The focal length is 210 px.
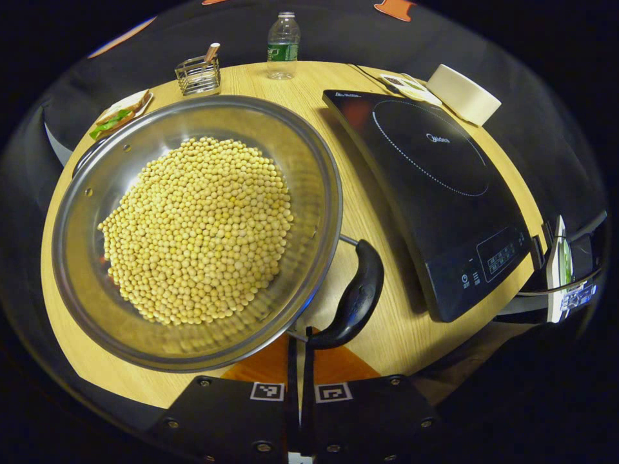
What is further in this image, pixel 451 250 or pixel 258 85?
pixel 258 85

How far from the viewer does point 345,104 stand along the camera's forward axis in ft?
0.709

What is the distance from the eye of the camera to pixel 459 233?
0.540 ft

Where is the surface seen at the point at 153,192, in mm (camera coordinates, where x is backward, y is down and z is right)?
(-168, -49, -163)

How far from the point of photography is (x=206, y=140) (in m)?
0.196

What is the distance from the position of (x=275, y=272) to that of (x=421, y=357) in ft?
0.627

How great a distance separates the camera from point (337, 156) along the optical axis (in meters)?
0.240

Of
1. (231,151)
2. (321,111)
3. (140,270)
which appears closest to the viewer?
(140,270)

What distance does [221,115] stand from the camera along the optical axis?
0.583ft

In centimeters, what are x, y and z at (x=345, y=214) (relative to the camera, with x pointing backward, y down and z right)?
(-21.0, -2.0, 3.8)

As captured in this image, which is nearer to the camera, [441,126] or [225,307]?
[225,307]

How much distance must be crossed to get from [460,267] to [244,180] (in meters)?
0.228

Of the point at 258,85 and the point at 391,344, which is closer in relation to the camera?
the point at 391,344

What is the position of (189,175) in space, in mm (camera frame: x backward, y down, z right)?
(-182, -68, -124)

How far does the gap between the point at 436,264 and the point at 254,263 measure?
0.511 feet

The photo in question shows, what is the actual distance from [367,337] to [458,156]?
27.3 centimetres

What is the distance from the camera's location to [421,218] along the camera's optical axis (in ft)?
0.541

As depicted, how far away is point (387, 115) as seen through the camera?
0.714ft

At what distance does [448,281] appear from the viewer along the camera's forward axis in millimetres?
148

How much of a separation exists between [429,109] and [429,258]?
0.991 feet

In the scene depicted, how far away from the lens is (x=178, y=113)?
0.159 metres

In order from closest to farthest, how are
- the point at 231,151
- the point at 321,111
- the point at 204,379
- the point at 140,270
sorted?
the point at 204,379
the point at 140,270
the point at 231,151
the point at 321,111

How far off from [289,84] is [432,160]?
32.4cm
